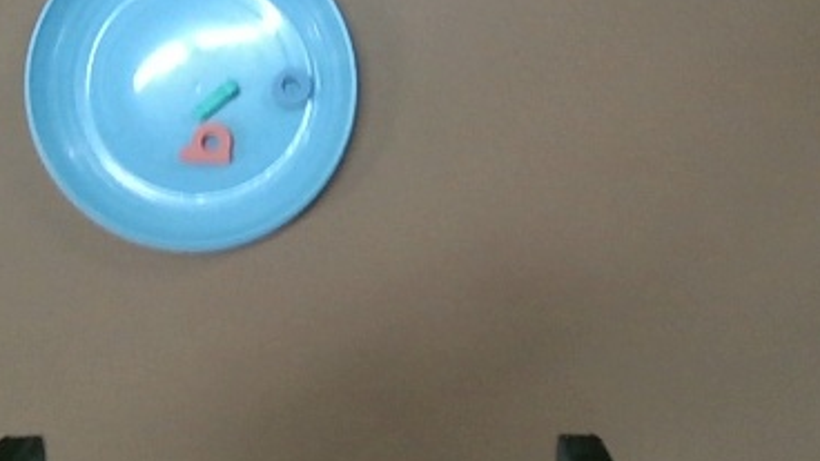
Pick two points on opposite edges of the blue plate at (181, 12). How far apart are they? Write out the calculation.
True size ≈ 19.8 cm
Edges: (27, 85), (355, 85)
Size in pixels = 355 − 27 = 328 px
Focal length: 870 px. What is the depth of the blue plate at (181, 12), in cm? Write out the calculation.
Distance = focal length × true size / size in pixels = 870 × 19.8 / 328 = 52.5 cm
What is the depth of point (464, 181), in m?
0.546
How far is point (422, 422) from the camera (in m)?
0.547
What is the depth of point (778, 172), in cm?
55.2
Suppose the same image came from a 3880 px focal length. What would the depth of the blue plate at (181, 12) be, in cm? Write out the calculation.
Distance = focal length × true size / size in pixels = 3880 × 19.8 / 328 = 234.2 cm
